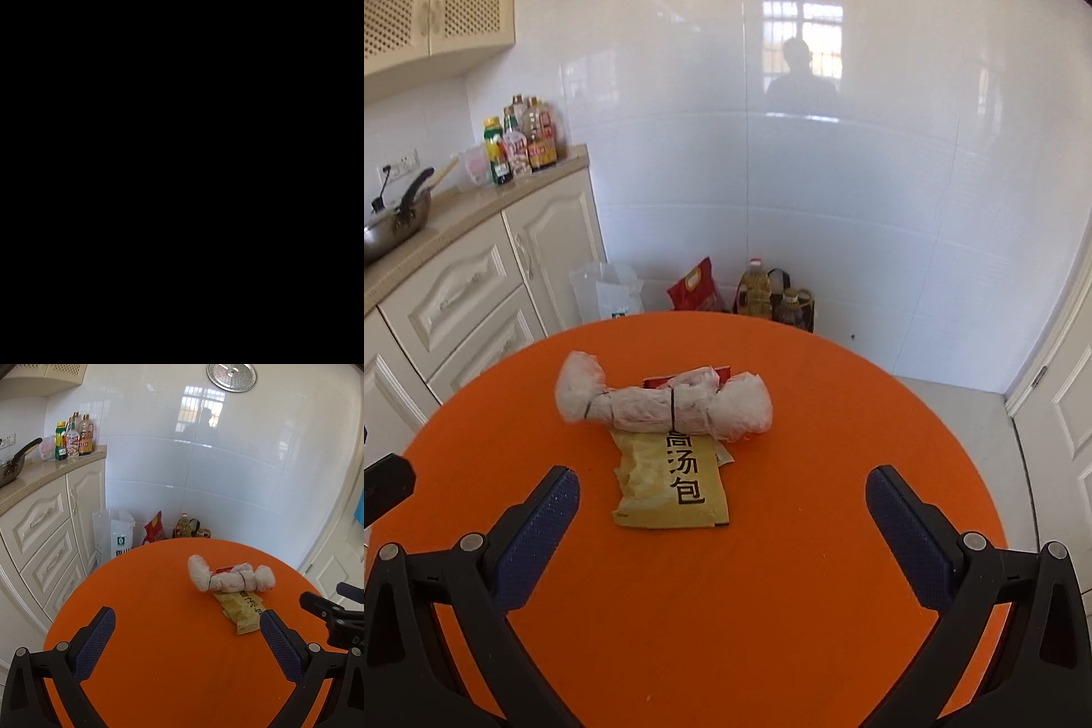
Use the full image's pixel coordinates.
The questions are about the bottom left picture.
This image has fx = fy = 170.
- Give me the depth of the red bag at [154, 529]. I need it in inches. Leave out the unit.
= 45.8
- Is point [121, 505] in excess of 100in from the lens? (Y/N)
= N
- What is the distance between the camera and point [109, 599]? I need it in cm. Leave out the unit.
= 32.9
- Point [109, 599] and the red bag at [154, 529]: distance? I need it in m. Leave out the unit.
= 0.864
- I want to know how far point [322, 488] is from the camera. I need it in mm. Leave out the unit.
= 998
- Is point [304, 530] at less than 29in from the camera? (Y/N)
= N
